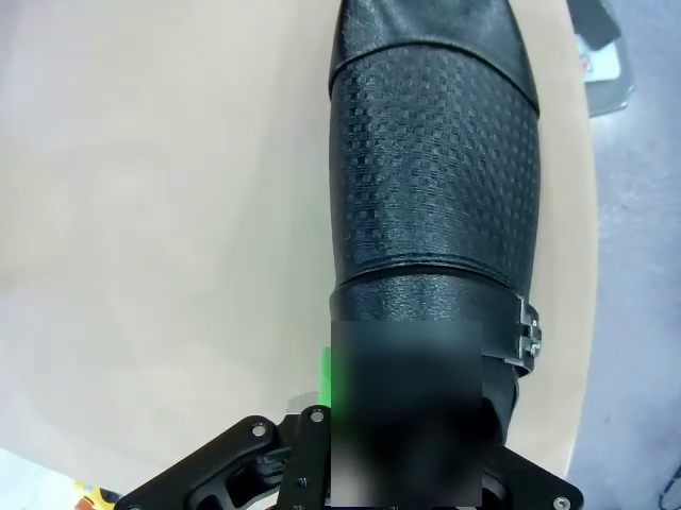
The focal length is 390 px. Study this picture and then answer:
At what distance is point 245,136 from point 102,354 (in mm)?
217

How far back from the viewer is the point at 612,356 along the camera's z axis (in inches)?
44.73

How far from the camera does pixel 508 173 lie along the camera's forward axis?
0.119 m

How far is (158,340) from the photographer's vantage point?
24.7cm

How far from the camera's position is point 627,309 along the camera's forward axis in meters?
1.061

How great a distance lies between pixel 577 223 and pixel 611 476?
2.047 m

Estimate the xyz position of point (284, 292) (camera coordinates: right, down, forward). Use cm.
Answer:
(-3.1, 1.6, 21.3)

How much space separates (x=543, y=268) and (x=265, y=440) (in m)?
0.160

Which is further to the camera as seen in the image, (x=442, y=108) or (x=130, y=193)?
(x=130, y=193)

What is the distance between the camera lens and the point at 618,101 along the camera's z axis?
515mm

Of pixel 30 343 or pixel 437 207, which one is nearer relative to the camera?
pixel 437 207

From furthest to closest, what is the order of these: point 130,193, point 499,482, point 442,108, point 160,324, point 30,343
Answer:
point 30,343 → point 160,324 → point 130,193 → point 442,108 → point 499,482

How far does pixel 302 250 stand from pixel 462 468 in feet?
0.467

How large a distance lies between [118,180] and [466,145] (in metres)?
0.194

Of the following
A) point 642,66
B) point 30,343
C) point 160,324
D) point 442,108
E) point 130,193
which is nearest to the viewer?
point 442,108

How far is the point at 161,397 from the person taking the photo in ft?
0.896

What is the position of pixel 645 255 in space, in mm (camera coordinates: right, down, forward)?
(994, -30, 982)

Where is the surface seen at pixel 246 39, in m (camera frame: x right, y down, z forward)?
(-0.045, -0.108, 0.160)

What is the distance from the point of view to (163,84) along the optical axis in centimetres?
17.5

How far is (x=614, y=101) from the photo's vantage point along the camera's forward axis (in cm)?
51.7

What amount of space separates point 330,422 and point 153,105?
0.181 meters

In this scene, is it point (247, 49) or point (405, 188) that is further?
point (247, 49)

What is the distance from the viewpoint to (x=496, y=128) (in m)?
0.118
